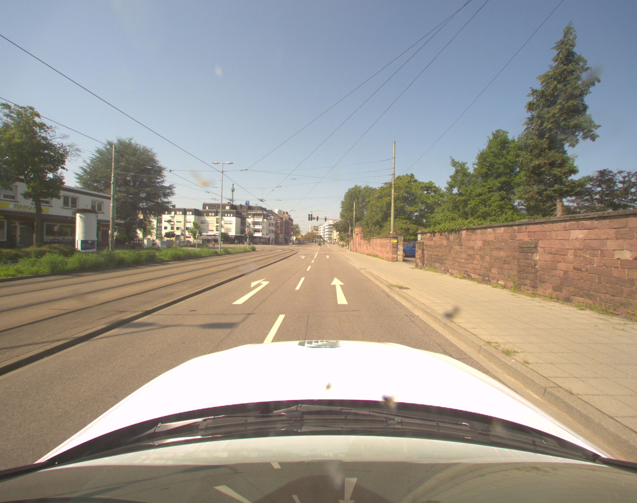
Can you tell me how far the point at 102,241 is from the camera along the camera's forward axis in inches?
1413

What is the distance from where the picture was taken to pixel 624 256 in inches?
187

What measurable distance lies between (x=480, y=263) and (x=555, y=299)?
3023mm

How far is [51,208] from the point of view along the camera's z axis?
2606cm

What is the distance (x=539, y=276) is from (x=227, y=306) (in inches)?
313

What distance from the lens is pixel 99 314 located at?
18.2 feet

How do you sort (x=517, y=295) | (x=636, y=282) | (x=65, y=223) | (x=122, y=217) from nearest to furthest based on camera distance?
(x=636, y=282)
(x=517, y=295)
(x=65, y=223)
(x=122, y=217)

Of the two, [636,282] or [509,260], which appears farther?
[509,260]

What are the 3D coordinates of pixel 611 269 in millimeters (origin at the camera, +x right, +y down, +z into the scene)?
(5548, 332, 4951)

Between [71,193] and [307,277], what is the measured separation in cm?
3224

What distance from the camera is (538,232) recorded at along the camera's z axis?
21.8 feet

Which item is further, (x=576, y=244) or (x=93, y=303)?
(x=93, y=303)

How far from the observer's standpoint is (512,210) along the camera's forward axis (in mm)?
31576

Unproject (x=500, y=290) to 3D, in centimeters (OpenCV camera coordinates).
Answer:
(530, 113, 760)

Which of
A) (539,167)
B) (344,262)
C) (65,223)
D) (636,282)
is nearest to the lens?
(636,282)

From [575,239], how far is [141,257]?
18705mm

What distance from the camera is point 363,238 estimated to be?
29349 millimetres

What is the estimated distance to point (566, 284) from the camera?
5885 millimetres

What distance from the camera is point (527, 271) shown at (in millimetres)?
6852

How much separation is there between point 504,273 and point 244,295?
7.83 m

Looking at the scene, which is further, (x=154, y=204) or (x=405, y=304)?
(x=154, y=204)

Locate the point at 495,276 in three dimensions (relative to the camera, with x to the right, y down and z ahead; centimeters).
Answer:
(564, 78, 832)

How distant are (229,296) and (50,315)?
3755 mm
